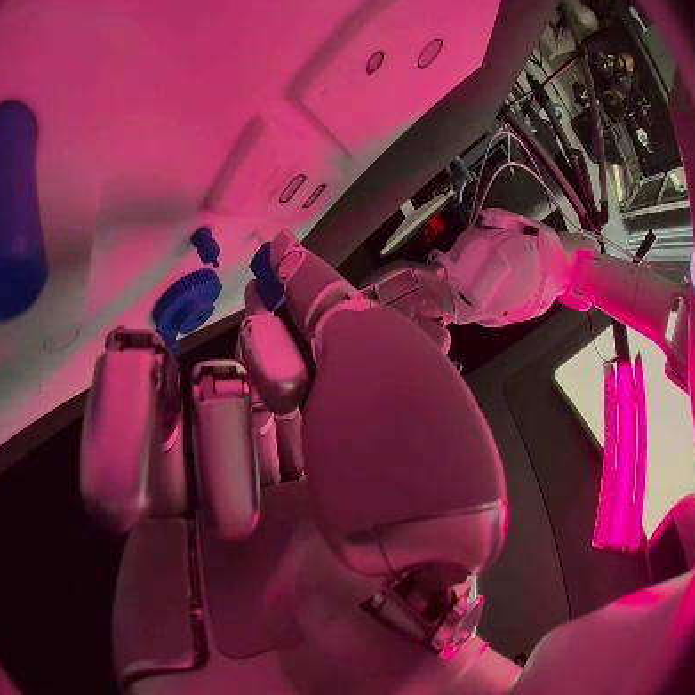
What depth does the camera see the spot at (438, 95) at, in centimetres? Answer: 17.0 centimetres.
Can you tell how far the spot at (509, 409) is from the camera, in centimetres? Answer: 201.6 centimetres.
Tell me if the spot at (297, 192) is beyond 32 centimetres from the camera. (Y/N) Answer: N.
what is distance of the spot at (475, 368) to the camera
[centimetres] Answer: 276.4 centimetres.
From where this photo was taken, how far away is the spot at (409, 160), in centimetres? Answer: 30.2 centimetres.
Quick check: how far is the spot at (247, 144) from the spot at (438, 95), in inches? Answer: 7.5 inches.
